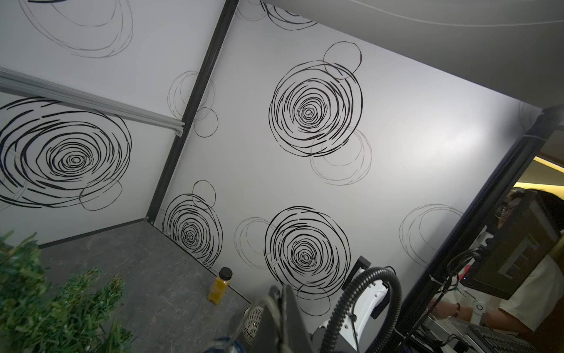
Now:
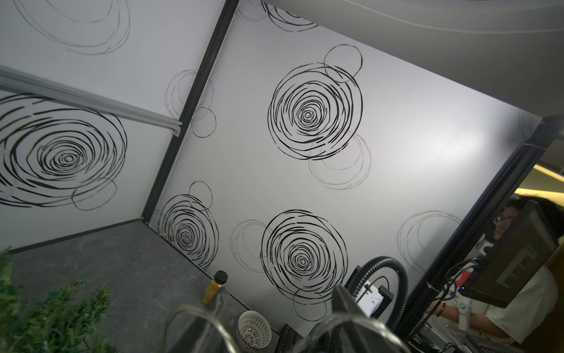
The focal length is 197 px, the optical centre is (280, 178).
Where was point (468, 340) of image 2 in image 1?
[471, 330]
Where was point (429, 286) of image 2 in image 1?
[432, 279]
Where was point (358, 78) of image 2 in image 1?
[358, 74]
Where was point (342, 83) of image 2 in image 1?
[342, 80]
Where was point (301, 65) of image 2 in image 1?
[301, 63]
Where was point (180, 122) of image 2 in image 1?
[182, 122]
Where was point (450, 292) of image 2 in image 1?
[453, 284]
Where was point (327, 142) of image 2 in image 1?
[328, 139]
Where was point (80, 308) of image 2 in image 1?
[96, 296]
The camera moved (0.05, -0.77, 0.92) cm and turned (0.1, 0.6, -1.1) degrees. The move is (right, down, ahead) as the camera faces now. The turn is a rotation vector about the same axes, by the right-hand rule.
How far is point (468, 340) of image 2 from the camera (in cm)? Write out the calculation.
In image 1: (471, 330)
Lens distortion: small, but non-square pixels can throw off triangulation
Depth: about 44.7 cm
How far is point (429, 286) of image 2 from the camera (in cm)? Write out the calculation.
In image 1: (432, 279)
Lens distortion: small, but non-square pixels can throw off triangulation
Depth: about 58.3 cm
